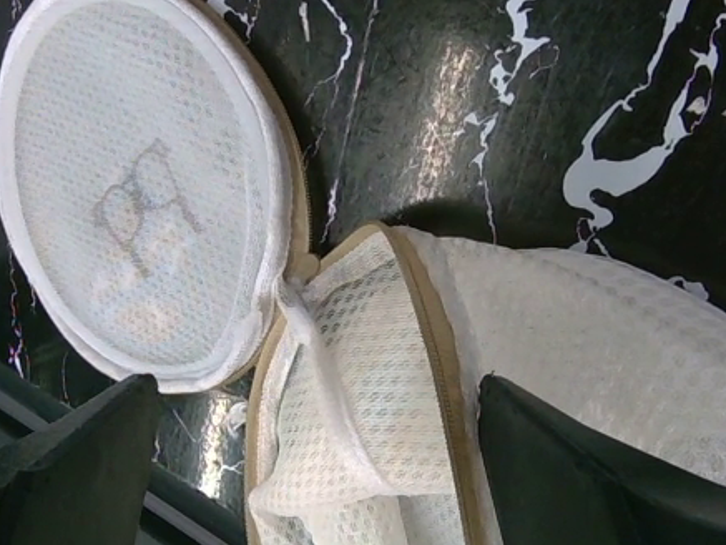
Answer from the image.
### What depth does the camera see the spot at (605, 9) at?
16.4 cm

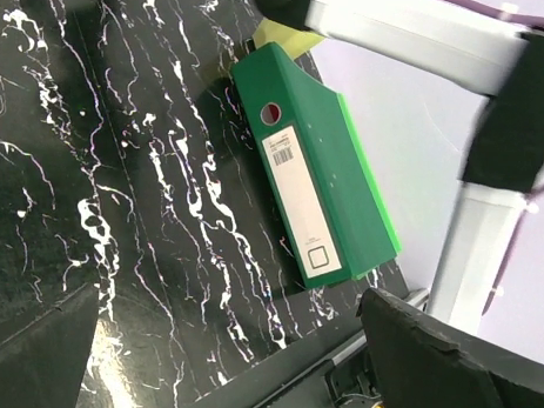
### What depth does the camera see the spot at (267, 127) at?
60.3 cm

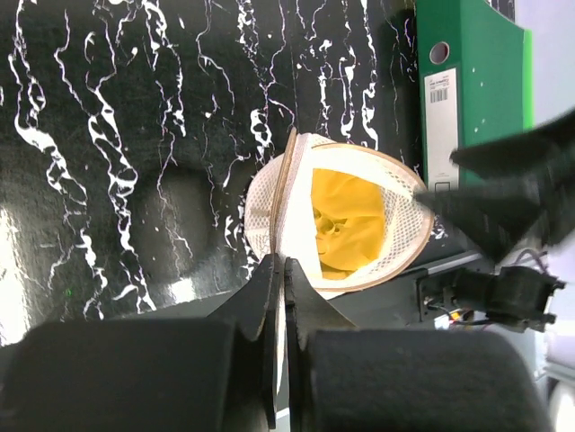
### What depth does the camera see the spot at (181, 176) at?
36.5 cm

